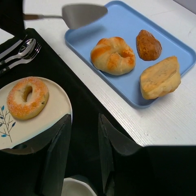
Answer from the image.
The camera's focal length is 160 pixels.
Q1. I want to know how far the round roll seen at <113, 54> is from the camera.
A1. about 371 millimeters

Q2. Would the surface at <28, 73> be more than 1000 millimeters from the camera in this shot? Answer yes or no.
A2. no

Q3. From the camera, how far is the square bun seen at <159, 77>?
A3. about 327 millimeters

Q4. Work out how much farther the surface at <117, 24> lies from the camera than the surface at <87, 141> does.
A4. about 144 millimeters

